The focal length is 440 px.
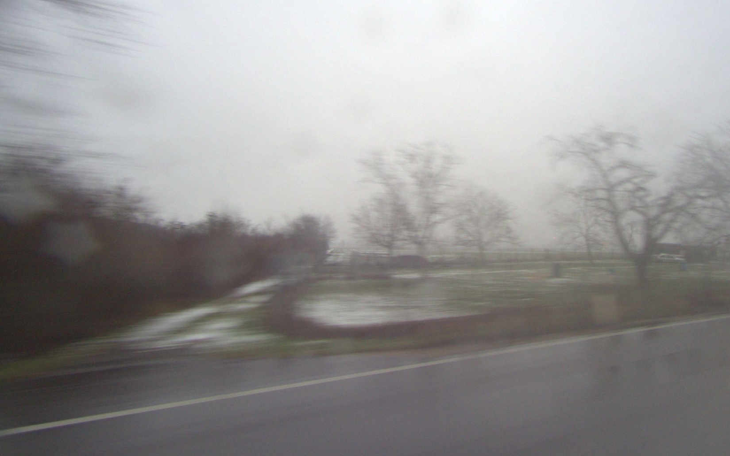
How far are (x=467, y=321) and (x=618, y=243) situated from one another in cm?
1860

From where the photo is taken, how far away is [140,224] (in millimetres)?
13499

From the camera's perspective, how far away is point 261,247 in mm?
32768

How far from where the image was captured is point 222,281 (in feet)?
72.5

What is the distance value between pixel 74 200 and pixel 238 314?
17.6 feet

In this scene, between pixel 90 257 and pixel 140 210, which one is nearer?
pixel 90 257

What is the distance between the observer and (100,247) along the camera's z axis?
11515 millimetres

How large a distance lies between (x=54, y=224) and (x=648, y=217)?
25994 mm

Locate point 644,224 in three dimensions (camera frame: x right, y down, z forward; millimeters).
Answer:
(15731, -218, 23929)

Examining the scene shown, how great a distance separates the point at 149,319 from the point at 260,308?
327 cm

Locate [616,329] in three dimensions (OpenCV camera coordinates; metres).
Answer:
(4.63, 1.81, 7.82)

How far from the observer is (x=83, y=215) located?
1022 centimetres

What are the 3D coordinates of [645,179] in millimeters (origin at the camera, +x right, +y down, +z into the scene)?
(14839, -2483, 22493)

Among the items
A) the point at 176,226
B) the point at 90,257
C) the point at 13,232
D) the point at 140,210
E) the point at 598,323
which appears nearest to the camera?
the point at 598,323

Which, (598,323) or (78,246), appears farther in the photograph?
(78,246)

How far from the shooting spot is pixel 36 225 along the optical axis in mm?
9525

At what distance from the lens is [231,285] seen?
2335 cm

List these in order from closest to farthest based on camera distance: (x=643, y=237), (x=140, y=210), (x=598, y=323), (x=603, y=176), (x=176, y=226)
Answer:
(x=598, y=323), (x=140, y=210), (x=176, y=226), (x=643, y=237), (x=603, y=176)

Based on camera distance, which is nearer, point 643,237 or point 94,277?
point 94,277

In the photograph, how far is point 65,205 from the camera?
10.3 meters

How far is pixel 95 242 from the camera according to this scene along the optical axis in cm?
1120

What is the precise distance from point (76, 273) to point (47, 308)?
105 centimetres

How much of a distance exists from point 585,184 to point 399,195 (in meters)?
11.7
